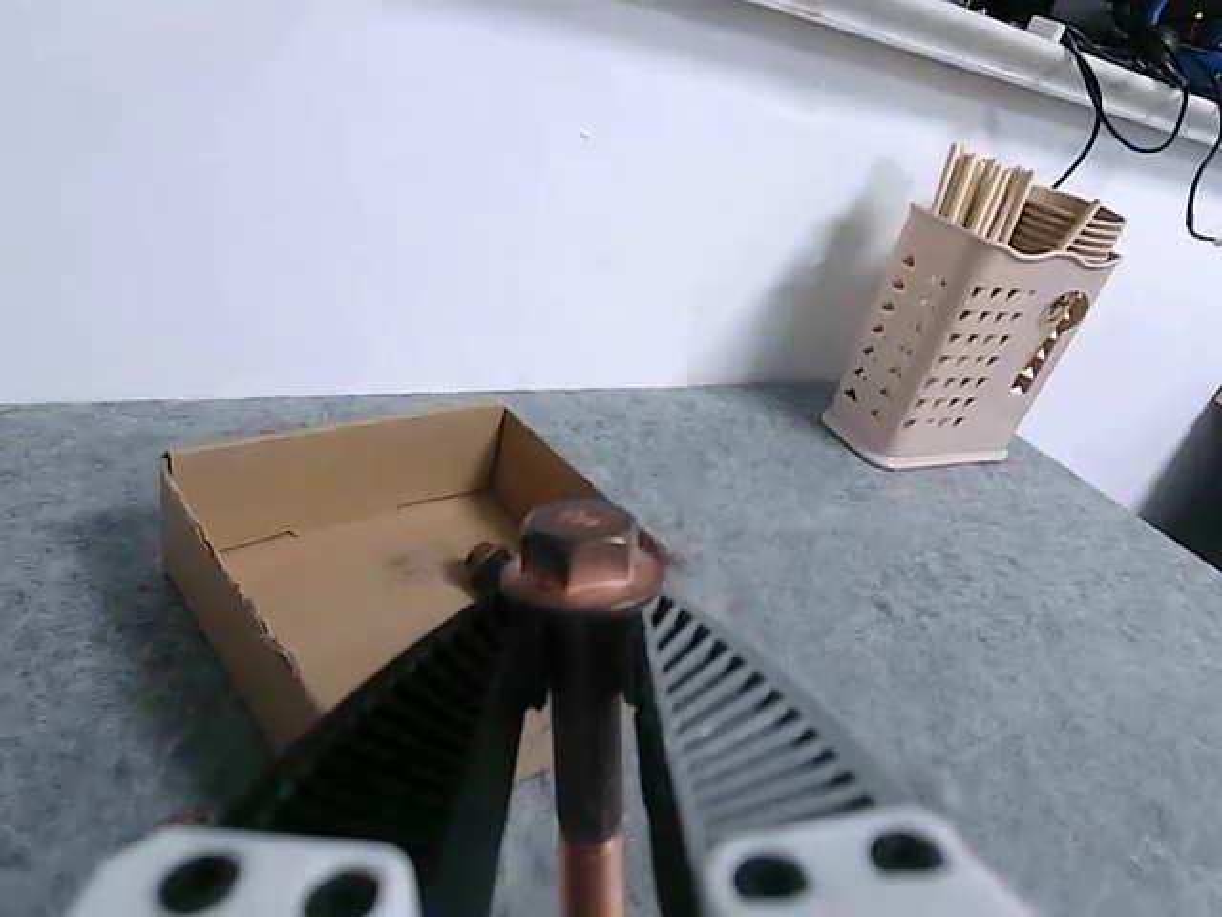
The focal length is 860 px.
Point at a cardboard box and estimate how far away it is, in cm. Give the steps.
Position in the image: (316, 545)
Opposite edges: (199, 620), (474, 408)
Apparent span = √((474 − 199)² + (620 − 408)²) = 347 px
Physical span ≈ 14.5 cm
Distance = focal length × physical span ÷ apparent span = 860 × 14.5 ÷ 347 = 35.9 cm
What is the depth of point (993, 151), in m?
0.61
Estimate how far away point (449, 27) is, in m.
0.40
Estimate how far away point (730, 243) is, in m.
0.55
